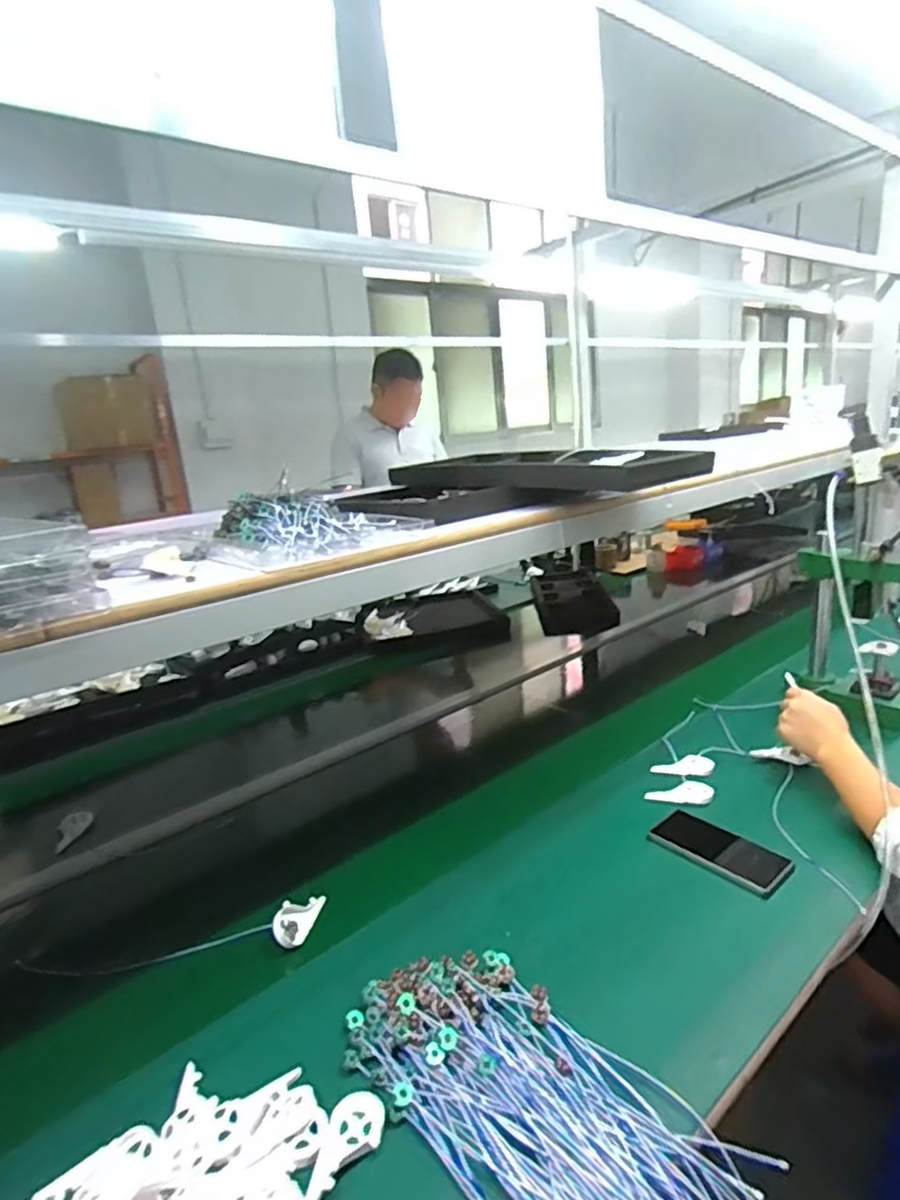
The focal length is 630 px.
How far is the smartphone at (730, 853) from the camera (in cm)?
83.3
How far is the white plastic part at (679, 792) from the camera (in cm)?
94.9
